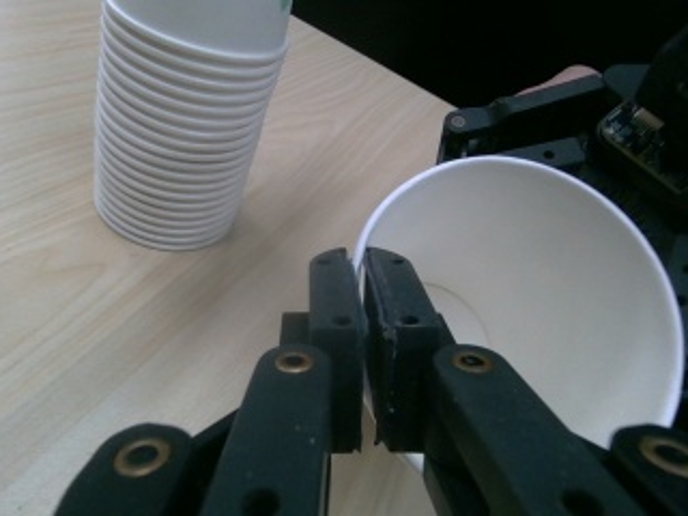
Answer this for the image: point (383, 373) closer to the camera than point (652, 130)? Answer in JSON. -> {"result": true}
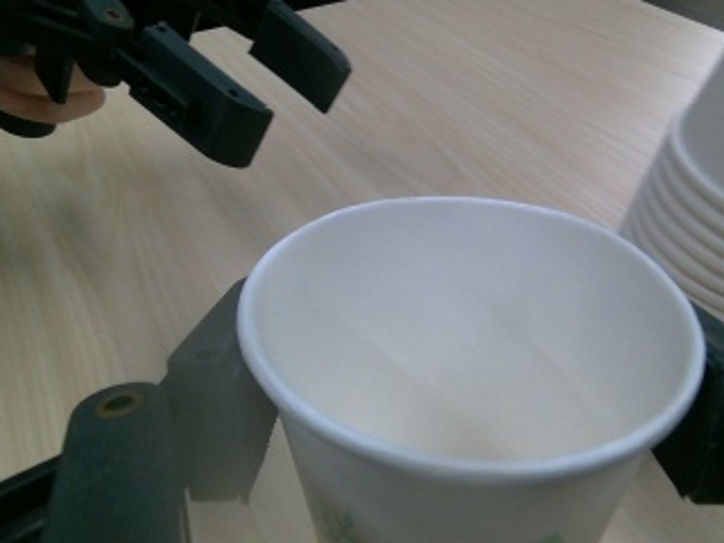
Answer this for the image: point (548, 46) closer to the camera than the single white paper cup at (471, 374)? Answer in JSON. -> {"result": false}
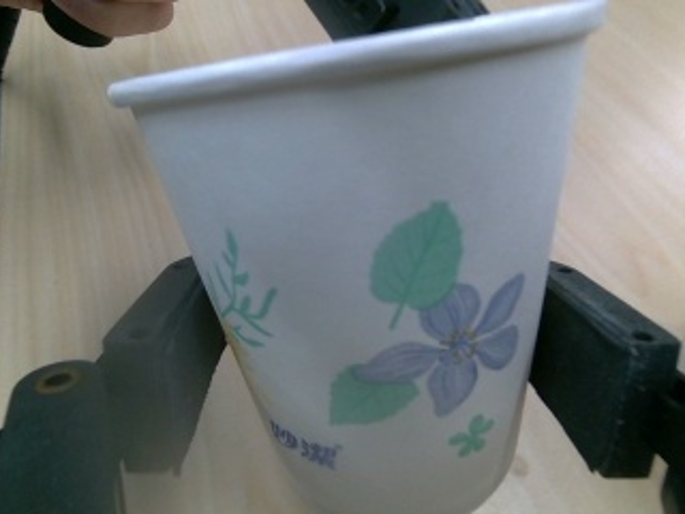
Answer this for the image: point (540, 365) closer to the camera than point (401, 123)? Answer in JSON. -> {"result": false}
